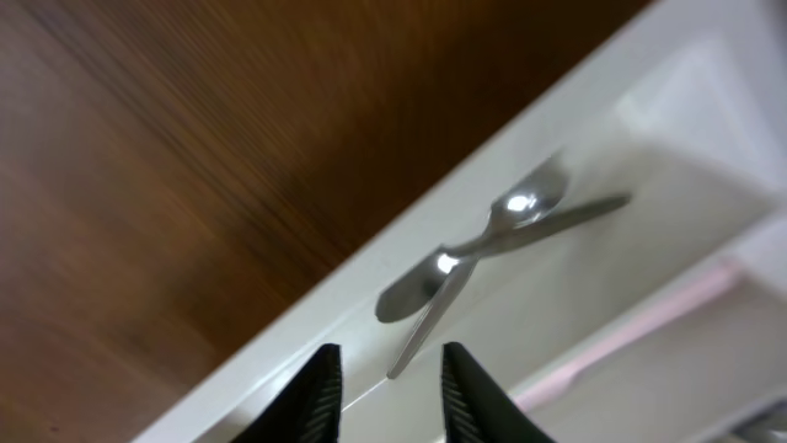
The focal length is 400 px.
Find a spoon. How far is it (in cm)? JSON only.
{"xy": [529, 202], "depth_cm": 19.1}
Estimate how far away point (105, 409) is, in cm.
22.6
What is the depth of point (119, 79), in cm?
17.0
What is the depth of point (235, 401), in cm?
16.7
